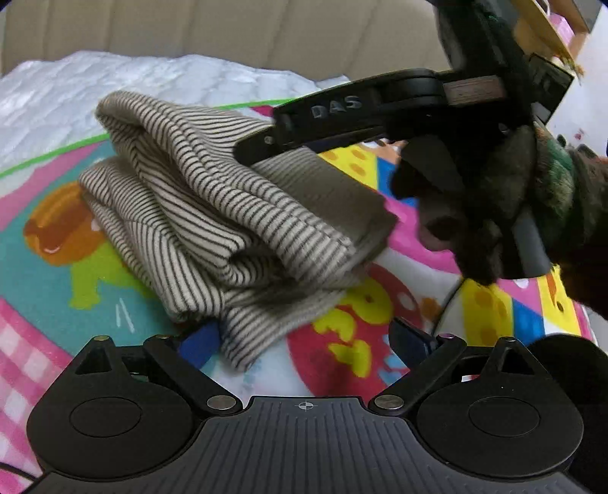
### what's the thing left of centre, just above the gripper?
folded striped cloth

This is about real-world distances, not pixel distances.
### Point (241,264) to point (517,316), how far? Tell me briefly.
My estimate is 12.5 in.

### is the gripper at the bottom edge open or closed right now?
open

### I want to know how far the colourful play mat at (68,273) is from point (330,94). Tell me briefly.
roughly 6.9 in

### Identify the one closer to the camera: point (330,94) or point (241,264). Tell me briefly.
That would be point (330,94).

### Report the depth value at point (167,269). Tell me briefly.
The camera is 4.8 in from point (167,269).

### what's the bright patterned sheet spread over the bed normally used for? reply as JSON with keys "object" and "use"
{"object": "colourful patterned sheet", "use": "covering a surface so someone can lie, sit or play on it"}

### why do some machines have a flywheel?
It stores rotational energy so the machine's speed stays smoother between power pulses.

